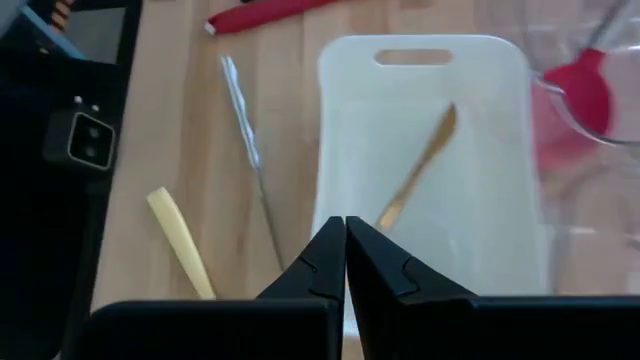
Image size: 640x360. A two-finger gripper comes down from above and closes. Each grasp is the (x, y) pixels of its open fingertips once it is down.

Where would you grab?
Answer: [[307, 175], [337, 177]]

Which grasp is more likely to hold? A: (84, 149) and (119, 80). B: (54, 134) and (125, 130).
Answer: B

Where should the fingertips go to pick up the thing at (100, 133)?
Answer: [[71, 182], [87, 96]]

